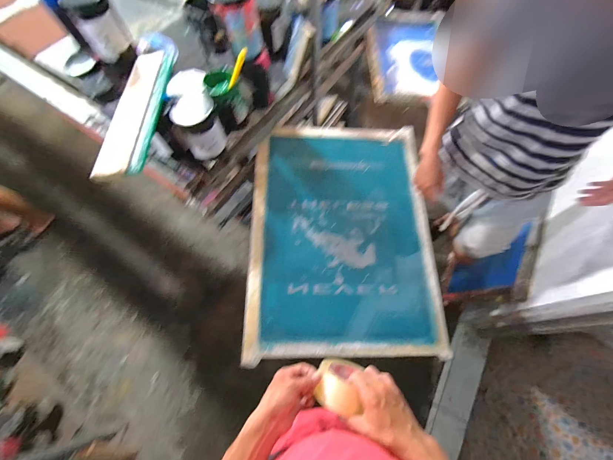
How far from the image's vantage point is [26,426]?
93.5cm

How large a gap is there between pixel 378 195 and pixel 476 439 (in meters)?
1.138

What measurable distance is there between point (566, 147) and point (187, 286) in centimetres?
163.9

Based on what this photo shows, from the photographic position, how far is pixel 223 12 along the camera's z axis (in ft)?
2.193

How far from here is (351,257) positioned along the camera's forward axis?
85.7 centimetres

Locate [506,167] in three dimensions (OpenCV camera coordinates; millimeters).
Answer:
(517, -161, 694)

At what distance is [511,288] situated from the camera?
1.017m

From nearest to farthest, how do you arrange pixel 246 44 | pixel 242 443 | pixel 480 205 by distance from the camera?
pixel 242 443 < pixel 246 44 < pixel 480 205

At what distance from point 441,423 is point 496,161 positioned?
1.096 meters

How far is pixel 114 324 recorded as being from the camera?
4.626 feet

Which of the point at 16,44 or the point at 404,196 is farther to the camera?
the point at 16,44

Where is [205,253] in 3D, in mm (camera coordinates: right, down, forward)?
(-595, 139, 1587)

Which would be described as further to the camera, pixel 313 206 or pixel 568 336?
pixel 568 336

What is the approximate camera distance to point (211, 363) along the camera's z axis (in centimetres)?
132.6

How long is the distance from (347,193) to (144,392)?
1.291 metres

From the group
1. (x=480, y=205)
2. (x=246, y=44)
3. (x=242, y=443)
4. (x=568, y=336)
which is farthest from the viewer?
(x=568, y=336)

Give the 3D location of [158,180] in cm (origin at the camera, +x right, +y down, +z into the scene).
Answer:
(-88.2, -29.4, 159.5)

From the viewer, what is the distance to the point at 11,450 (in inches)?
34.53

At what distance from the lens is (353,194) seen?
0.935 metres

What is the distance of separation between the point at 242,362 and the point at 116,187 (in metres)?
1.630

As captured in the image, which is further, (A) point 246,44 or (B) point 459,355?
(B) point 459,355

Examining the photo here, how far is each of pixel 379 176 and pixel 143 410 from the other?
1.430 metres

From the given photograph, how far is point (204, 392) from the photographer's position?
49.52 inches
